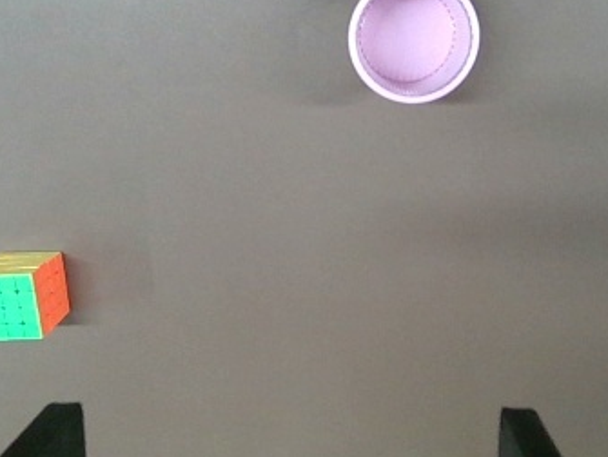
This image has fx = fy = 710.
The depth at point (538, 287) is 62 centimetres.
The estimated depth of point (111, 278) from the camera is 65 centimetres.
Measured from the camera, point (184, 432) is 69 centimetres away.
